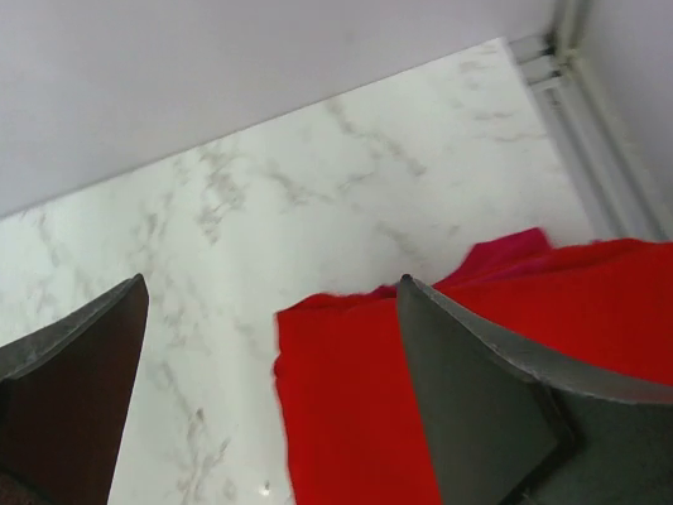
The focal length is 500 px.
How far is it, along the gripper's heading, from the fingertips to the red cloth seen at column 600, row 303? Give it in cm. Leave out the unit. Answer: 5.7
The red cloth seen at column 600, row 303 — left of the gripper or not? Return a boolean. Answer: false
